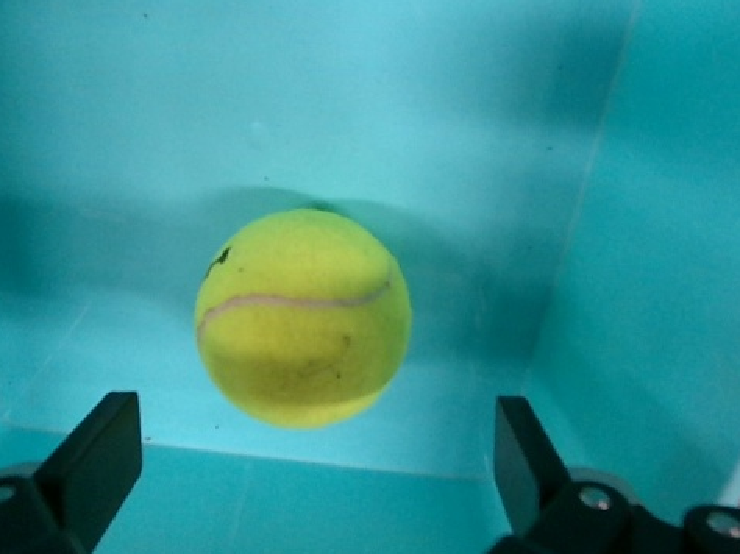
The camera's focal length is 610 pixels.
| side offset the blue bin near (548, 46) | Right 0.066 m. |
| fingertips to the yellow-green tennis ball near (302, 303) | 0.029 m. |
| depth to the blue bin near (548, 46) | 0.179 m. |
